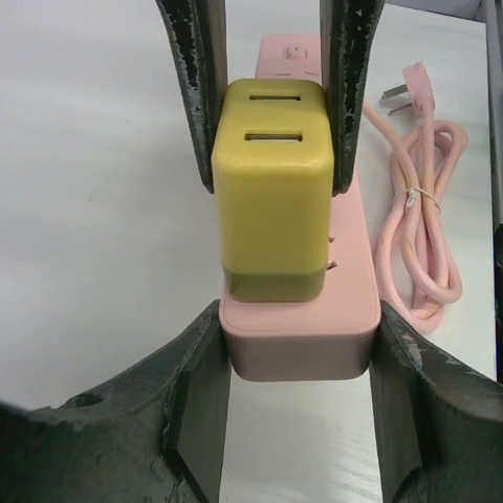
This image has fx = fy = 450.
Ignoring left and right, is the pink power strip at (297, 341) up or down from the yellow plug in the picture?
1: up
2: down
Answer: 2: down
Is the gripper opening of 5 cm too narrow to fit around the yellow plug?
1: Yes
2: No
Answer: 2: No
